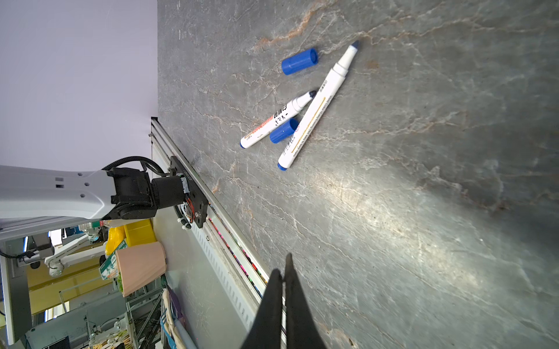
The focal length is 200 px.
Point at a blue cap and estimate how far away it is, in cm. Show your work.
Pixel: (303, 60)
Edges: (282, 68), (317, 54)
Apparent size = sqrt((317 - 282)^2 + (68 - 54)^2) = 38 px
Actual size ≈ 3.5 cm
Distance from the camera = focal length * actual size / apparent size = 200 * 3.5 / 38 = 18.4 cm
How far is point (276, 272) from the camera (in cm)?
8.7
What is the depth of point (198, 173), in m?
0.402
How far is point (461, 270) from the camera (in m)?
0.122
